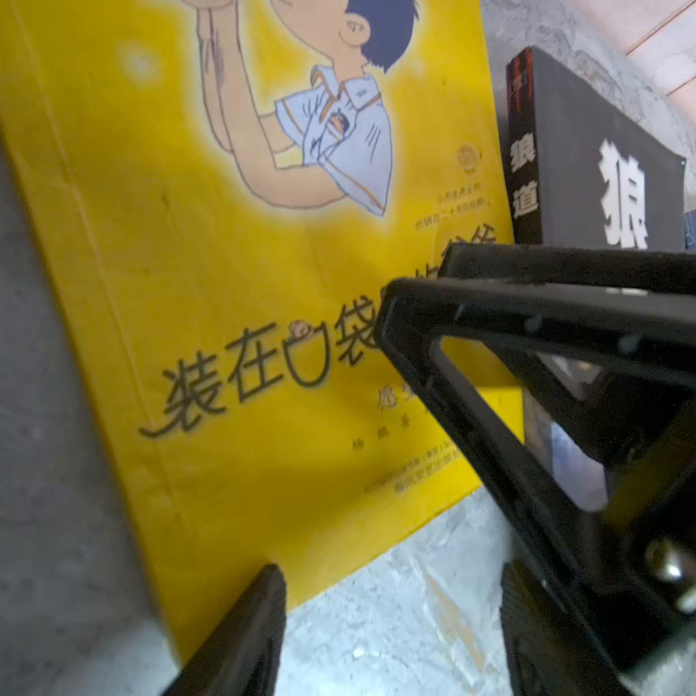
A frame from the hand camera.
Input: How far is the dark book at pixel [594, 180] in front of your fingers, counting only the direction they point? Say it as you would aloud.
Output: Thirteen centimetres
Input: Along the approach axis only, how far from the fingertips to the yellow cartoon book at pixel [253, 153]? Say it as you would aloud.
Output: Six centimetres
Input: For the dark book at pixel [594, 180], what's the left/right correction for the gripper? Say it as you would aloud.
Output: Nine centimetres right
Input: I need to center on the yellow cartoon book at pixel [253, 153]. Shift left or right?
Output: Left
Input: up or down, gripper frame, gripper line to the yellow cartoon book at pixel [253, 153], how far
Say it as you would aloud.
Output: Nine centimetres up
